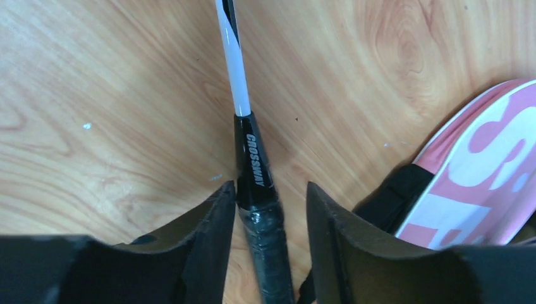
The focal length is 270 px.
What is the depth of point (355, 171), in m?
0.197
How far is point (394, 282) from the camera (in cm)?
4.7
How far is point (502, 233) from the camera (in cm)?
30.6
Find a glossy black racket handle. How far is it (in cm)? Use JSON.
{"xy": [263, 221], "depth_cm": 14.4}
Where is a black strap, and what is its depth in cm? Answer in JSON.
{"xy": [384, 209], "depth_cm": 20.7}
